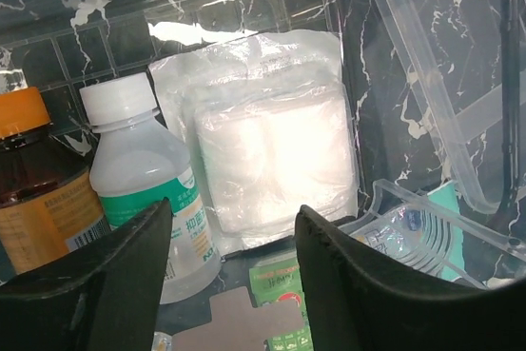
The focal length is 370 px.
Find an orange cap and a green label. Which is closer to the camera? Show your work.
Orange cap: pixel (5, 115), depth ~ 14.4 cm
Green label: pixel (275, 282), depth ~ 20.2 cm
Compare the depths: 14.4 < 20.2
Answer: orange cap
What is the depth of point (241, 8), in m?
0.183
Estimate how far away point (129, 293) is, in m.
0.094
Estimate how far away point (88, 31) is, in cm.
17.3
